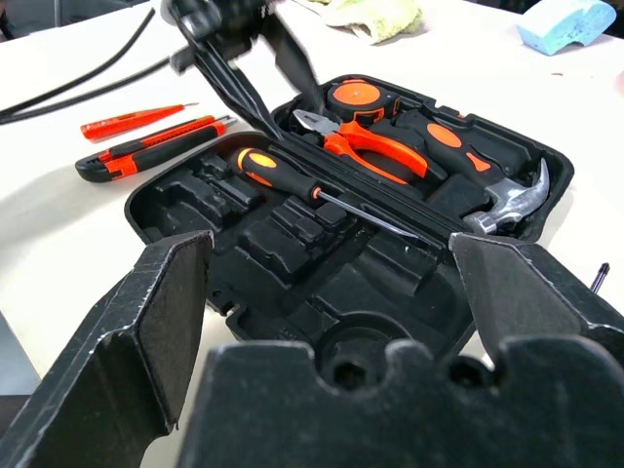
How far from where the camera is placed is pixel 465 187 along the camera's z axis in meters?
0.298

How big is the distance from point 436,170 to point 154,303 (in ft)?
0.938

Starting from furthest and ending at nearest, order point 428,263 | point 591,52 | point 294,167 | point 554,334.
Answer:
point 591,52 → point 294,167 → point 428,263 → point 554,334

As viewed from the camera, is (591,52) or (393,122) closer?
(393,122)

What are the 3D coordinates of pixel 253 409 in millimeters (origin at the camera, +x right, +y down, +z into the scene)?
(-6, 20, 42)

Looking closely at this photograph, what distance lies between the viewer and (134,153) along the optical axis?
1.147 feet

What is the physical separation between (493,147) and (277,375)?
0.338 m

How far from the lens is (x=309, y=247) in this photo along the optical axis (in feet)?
0.872

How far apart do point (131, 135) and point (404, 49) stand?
0.371m

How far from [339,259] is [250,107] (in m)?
0.130

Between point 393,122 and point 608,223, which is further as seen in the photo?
point 393,122

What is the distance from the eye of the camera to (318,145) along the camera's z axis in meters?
0.338

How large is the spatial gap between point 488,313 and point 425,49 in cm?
53.2

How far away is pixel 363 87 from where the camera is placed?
0.385 meters

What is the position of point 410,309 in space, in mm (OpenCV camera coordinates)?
(61, 47, 234)

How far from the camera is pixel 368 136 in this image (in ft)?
1.093

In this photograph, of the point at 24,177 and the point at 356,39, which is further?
the point at 356,39

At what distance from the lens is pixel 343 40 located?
0.550 metres

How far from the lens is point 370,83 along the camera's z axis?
400 millimetres

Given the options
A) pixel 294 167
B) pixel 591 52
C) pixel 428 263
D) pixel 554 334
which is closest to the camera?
pixel 554 334

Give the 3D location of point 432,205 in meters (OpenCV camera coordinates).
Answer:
(0.090, -0.019, 0.285)

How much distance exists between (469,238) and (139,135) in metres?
0.382

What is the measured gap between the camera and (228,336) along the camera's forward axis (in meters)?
0.241
